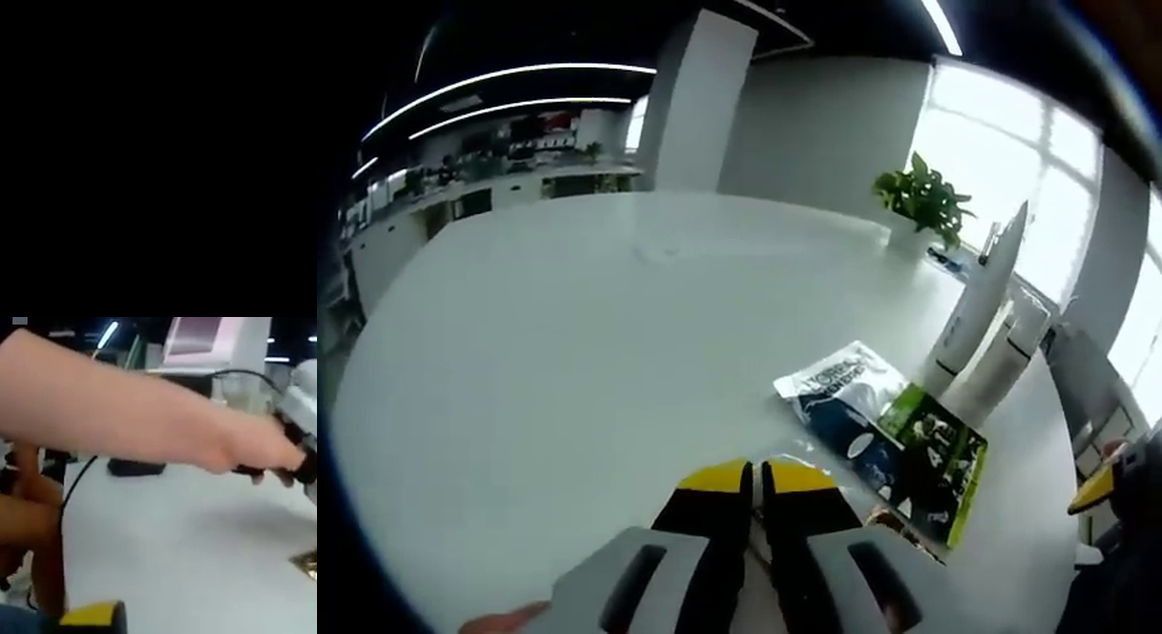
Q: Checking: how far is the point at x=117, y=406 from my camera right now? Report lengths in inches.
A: 7.8
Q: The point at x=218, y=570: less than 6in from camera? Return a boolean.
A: False
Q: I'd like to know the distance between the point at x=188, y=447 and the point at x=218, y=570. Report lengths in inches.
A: 4.3
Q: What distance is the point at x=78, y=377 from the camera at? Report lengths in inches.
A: 7.4
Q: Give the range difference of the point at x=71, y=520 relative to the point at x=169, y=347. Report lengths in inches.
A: -21.2
